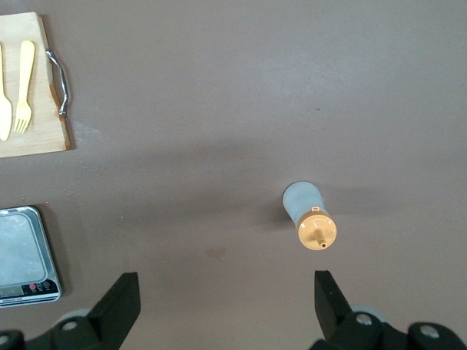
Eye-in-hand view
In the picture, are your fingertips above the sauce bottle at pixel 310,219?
No.
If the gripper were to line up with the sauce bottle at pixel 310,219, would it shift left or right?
It's right for the sauce bottle at pixel 310,219.
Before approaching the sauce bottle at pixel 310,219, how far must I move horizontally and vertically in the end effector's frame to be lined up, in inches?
It's 3.9in right and 1.6in down in the gripper's frame.
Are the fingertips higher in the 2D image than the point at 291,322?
Yes.
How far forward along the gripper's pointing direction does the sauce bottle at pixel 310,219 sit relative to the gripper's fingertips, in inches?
Around 9.4in forward.
